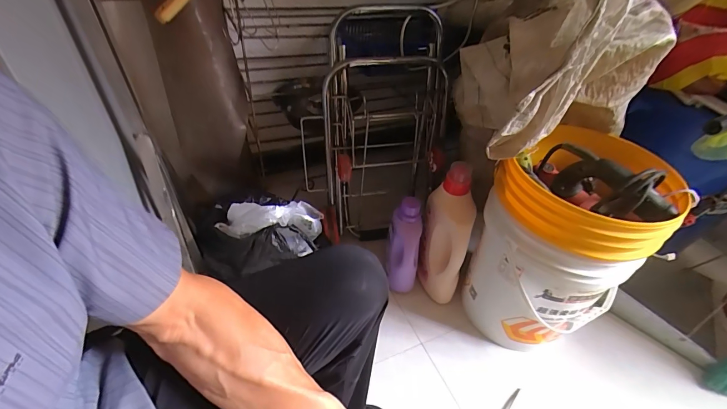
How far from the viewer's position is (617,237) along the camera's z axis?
55.3 cm

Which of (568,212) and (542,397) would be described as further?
(542,397)

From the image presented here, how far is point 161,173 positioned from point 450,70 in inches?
31.72

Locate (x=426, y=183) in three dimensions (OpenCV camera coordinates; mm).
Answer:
(182, -62, 1013)

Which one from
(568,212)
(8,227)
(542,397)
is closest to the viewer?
(8,227)

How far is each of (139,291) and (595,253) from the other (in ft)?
2.080

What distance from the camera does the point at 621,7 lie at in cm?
53.3

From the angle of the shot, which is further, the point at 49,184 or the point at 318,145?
the point at 318,145

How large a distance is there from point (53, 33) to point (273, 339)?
1.707 ft

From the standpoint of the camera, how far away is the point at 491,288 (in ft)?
2.642

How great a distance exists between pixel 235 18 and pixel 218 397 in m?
0.753

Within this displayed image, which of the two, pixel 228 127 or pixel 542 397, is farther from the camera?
pixel 228 127

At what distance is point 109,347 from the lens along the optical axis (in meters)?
0.390

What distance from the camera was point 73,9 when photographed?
0.530 m

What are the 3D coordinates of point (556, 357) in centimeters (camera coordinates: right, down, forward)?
(45.9, 36.5, 83.7)

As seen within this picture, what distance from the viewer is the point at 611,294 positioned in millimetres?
744

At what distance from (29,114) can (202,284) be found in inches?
8.55

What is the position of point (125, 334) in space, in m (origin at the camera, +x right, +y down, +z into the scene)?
(-0.269, 0.147, 0.397)

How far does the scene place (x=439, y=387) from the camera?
777 mm

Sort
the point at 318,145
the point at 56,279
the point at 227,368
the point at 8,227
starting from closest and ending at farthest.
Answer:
the point at 8,227
the point at 56,279
the point at 227,368
the point at 318,145

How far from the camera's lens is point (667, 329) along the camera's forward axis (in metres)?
0.870

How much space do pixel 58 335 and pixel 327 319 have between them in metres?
0.246

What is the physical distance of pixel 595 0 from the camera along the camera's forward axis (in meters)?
0.479
